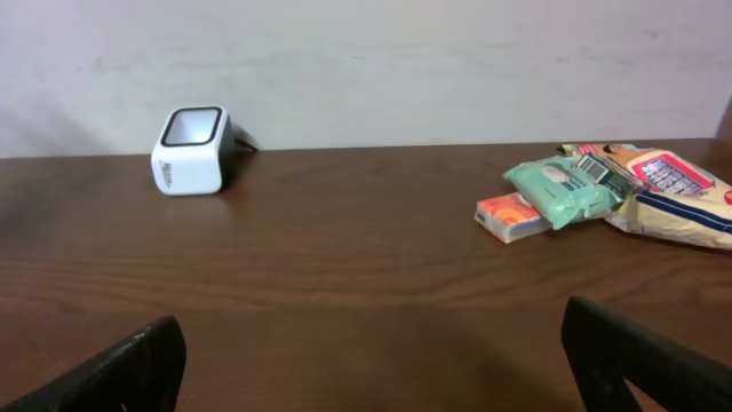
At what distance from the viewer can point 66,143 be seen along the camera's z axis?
0.630m

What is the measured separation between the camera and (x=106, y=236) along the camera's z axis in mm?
427

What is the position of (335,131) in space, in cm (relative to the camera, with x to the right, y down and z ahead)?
(-4.4, -12.0, 60.7)

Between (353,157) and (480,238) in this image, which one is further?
(353,157)

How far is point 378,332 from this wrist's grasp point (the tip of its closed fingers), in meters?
0.215

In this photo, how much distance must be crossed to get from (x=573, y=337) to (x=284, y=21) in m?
0.547

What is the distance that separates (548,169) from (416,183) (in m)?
0.163

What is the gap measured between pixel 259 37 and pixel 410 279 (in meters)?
0.412

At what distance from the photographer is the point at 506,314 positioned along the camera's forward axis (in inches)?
12.13

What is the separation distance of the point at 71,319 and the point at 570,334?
390 millimetres

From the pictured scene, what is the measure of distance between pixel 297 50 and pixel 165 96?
0.227 m

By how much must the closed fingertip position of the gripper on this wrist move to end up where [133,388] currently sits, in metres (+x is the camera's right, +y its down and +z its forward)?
(-0.046, 0.002, -0.022)

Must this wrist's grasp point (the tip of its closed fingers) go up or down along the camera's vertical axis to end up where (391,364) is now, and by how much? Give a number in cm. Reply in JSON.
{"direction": "down", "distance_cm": 8.4}

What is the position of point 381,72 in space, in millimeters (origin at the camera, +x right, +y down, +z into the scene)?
(28, -198, 558)

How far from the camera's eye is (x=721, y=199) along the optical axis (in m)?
0.352

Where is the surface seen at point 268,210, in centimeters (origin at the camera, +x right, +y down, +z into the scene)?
(-11.8, 0.7, 46.3)

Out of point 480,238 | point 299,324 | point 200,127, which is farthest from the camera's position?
point 200,127

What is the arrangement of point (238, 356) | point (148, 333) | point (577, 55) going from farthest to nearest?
1. point (577, 55)
2. point (238, 356)
3. point (148, 333)

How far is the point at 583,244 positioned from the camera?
38.2 cm

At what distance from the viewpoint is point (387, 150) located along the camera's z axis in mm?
607

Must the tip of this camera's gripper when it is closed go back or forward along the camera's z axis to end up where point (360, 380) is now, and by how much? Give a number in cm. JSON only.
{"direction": "forward", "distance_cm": 16.8}

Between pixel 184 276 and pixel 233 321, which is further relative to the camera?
pixel 184 276

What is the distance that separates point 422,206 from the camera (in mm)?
458

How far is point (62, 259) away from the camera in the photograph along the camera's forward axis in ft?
1.295

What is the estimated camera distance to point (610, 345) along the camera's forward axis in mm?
76

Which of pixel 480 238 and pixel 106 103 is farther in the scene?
pixel 106 103

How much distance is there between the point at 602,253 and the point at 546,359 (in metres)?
0.158
